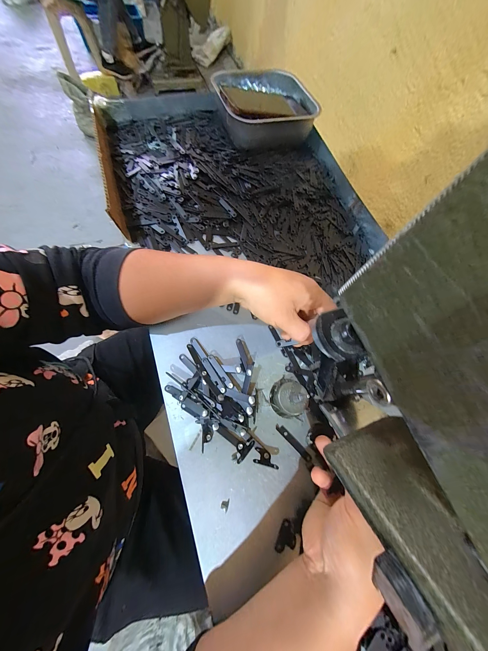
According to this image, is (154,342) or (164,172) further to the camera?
(164,172)

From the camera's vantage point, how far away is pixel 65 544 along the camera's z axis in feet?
0.630

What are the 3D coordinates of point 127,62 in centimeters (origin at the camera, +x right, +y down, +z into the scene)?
(-89.1, -200.1, 167.5)

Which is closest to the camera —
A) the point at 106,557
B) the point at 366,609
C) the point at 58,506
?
the point at 366,609

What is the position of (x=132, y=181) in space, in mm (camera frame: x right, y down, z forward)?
(-192, -250, 381)

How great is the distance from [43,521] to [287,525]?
0.763 ft

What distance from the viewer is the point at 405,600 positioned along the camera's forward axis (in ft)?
0.255

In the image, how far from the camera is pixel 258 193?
1.272 feet

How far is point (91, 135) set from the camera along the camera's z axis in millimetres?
1606

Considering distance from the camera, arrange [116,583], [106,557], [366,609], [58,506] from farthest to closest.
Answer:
[116,583], [106,557], [58,506], [366,609]

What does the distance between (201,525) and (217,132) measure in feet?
2.075

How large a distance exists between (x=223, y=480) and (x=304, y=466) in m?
0.096

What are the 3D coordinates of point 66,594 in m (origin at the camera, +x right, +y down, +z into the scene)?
(-0.144, 0.218, 0.178)

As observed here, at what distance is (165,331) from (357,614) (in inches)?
12.23

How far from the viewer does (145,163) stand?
398 millimetres

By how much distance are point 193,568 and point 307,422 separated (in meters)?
0.331

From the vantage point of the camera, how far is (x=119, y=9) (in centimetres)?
154.3

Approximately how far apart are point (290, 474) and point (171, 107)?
0.673 meters

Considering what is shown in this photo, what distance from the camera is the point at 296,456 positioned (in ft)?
0.869

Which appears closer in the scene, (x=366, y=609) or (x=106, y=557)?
(x=366, y=609)

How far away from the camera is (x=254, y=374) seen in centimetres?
29.4

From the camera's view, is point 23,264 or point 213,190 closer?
point 23,264

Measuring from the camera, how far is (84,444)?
0.851ft
